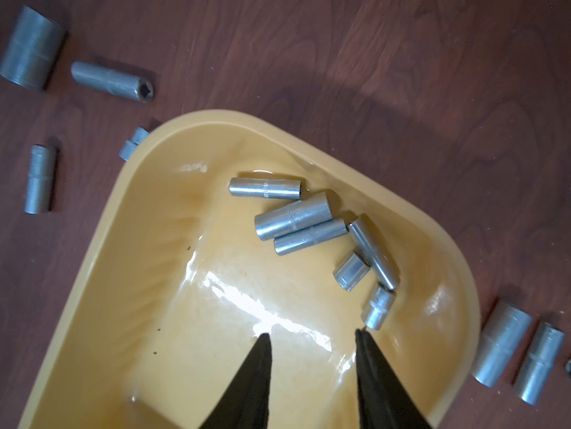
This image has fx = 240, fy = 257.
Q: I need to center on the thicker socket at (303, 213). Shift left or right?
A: left
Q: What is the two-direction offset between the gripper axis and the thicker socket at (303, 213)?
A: 1.1 cm to the left / 2.1 cm up
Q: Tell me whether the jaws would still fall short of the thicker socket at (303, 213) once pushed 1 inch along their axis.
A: yes
